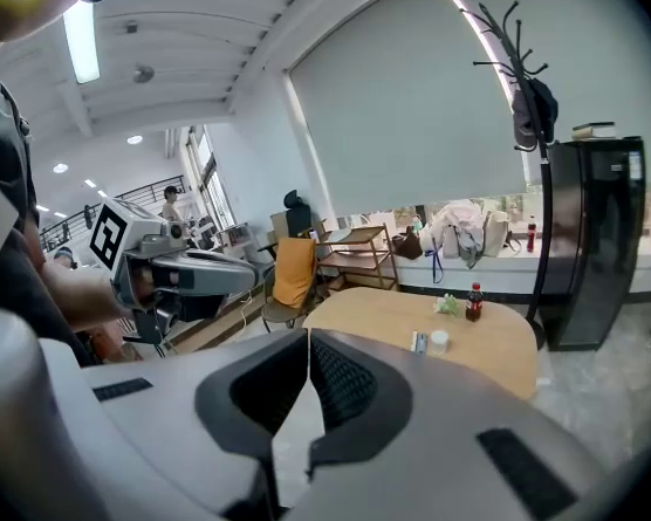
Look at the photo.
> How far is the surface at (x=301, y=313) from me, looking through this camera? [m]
Around 1.112 metres.
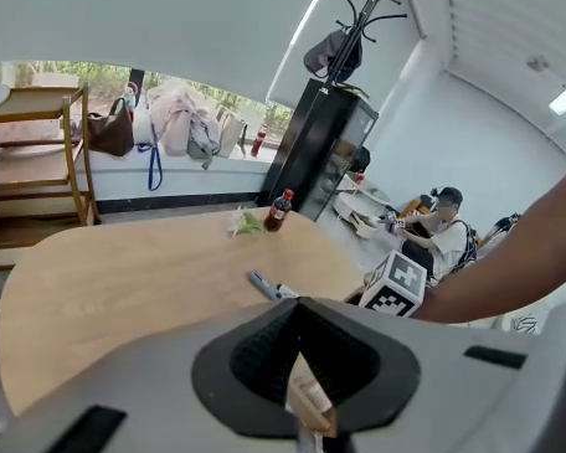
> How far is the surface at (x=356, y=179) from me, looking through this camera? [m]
Around 1.956 metres.
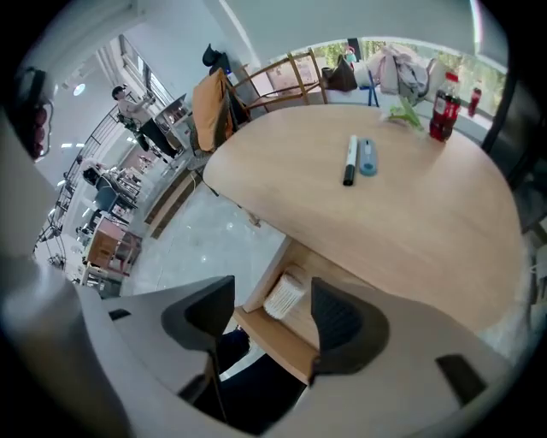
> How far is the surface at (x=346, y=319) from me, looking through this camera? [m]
Around 0.051 metres.
